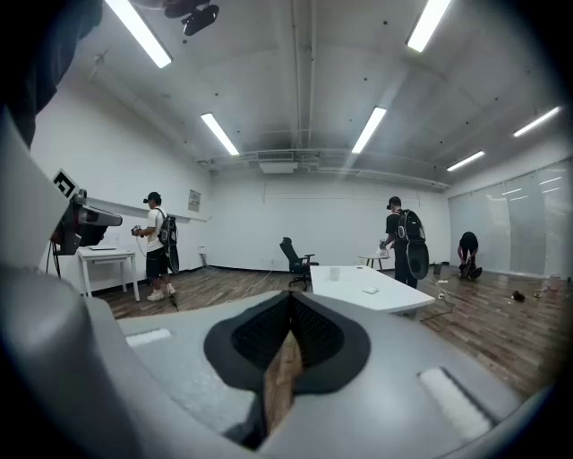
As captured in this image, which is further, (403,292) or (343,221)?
(343,221)

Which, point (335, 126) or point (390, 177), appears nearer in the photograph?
point (335, 126)

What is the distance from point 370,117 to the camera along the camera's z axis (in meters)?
1.386

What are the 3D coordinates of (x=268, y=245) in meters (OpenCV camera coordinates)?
(-0.578, 0.417, 3.375)

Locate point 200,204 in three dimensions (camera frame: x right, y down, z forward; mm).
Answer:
(-2349, -615, 3103)

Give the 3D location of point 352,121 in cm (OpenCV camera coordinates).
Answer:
(122.6, -215.0, 217.7)

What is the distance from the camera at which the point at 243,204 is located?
3.445 metres

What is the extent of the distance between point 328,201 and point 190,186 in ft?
11.073

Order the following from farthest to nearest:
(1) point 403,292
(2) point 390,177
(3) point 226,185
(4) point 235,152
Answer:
(3) point 226,185
(2) point 390,177
(4) point 235,152
(1) point 403,292

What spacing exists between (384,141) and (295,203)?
8.978 ft

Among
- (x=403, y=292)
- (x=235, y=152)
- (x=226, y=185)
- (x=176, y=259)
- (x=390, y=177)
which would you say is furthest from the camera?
(x=226, y=185)

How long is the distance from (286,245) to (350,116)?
288.2cm

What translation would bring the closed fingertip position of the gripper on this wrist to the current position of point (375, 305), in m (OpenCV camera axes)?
(0.381, 0.286, 0.392)

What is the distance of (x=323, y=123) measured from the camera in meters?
2.317

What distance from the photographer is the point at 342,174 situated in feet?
10.816

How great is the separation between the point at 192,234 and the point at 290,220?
2475mm

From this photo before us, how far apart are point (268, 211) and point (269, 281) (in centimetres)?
168.6

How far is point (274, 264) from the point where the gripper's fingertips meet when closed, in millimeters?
3391

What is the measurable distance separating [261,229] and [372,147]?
3.562 m

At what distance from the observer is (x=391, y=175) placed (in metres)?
2.721

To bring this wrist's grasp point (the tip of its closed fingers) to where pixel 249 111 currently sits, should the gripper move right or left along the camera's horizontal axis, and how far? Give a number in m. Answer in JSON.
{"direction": "left", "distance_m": 0.729}

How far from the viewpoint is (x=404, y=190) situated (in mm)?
3134

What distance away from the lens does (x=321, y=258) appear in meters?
3.272

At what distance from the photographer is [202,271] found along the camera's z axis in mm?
3010

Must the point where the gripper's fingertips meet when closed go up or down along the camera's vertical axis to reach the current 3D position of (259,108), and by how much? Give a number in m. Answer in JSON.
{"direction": "up", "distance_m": 2.119}

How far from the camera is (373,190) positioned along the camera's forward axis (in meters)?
3.218

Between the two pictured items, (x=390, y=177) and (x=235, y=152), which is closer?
(x=235, y=152)
